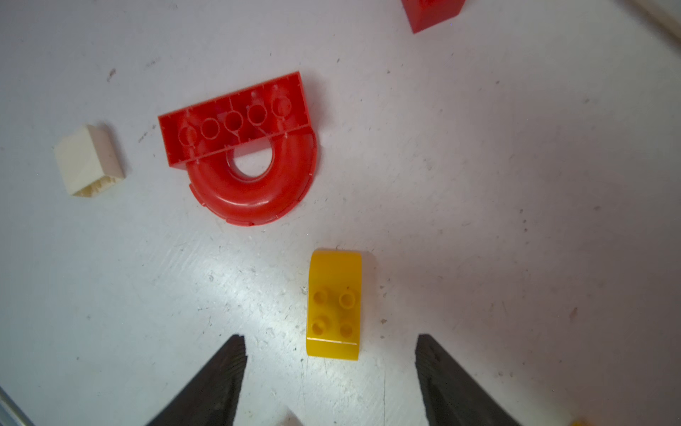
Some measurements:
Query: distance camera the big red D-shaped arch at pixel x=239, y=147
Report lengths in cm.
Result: 15.5 centimetres
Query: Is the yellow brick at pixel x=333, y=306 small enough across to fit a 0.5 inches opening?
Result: nope
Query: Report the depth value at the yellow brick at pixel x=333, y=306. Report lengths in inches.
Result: 5.6 inches
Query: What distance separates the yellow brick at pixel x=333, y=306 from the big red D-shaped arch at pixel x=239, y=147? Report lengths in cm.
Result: 11.1 centimetres
